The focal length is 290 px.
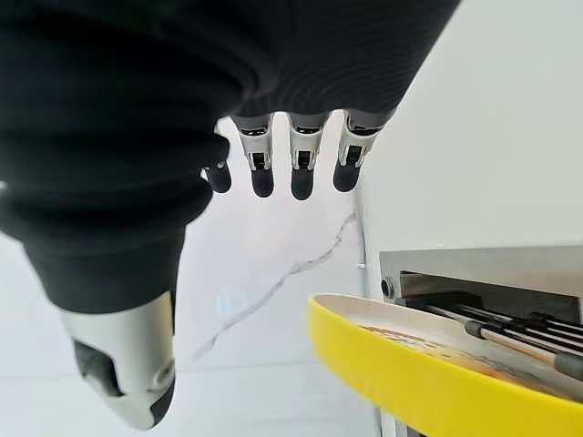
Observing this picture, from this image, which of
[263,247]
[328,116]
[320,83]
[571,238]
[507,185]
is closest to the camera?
[320,83]

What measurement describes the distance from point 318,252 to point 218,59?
1.494ft

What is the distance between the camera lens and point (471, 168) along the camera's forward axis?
0.825 ft

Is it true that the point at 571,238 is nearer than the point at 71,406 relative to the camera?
Yes

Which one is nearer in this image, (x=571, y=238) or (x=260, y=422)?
(x=571, y=238)

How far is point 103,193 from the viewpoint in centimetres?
4.6

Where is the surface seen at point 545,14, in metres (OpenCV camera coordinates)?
(0.156, -0.128, 0.162)

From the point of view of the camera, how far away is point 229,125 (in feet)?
1.651

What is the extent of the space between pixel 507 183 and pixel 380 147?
31.9cm

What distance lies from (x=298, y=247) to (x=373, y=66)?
1.414 feet

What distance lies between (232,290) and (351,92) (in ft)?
1.504

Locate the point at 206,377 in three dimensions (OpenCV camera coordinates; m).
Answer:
(-0.127, 0.258, 0.515)

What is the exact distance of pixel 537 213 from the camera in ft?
0.599

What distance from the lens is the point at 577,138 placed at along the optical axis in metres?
0.152

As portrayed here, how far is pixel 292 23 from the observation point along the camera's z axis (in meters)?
0.058

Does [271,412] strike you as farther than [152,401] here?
Yes

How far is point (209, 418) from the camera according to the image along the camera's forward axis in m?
0.517

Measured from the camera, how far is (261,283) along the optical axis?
1.656 feet

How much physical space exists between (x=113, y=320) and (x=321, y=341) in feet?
0.406

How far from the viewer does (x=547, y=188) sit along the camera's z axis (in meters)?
0.175

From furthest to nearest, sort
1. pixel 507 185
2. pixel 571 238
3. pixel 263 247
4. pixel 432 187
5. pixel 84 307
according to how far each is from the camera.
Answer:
pixel 263 247
pixel 432 187
pixel 507 185
pixel 571 238
pixel 84 307

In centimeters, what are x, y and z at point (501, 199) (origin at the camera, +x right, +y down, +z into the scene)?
(16.7, -2.5, 21.6)
